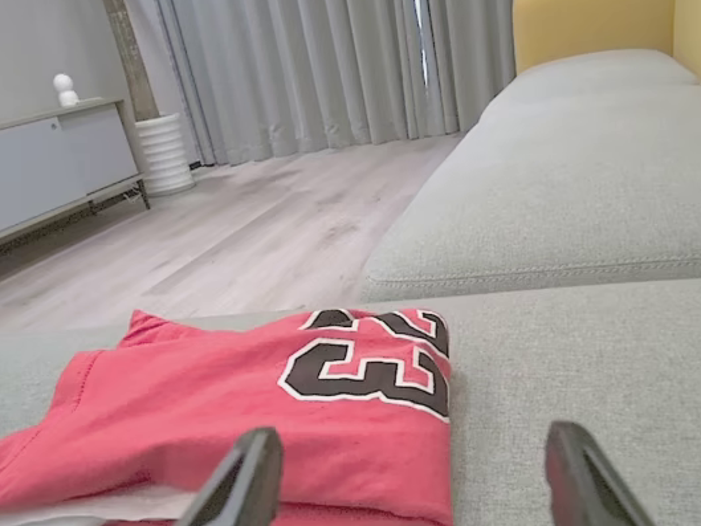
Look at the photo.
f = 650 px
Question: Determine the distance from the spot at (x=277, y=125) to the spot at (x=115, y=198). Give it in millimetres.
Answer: 1083 millimetres

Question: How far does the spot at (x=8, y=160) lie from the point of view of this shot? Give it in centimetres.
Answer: 252.5 centimetres

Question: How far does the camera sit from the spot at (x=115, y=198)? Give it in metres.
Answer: 3.485 metres

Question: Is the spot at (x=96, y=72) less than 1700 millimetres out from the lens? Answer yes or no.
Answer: no

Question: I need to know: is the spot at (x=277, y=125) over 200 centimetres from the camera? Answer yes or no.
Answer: yes

